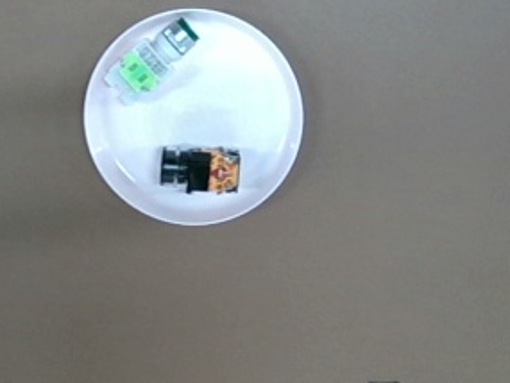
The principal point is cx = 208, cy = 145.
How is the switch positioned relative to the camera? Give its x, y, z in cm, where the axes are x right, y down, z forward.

-0.3, 2.0, 58.9

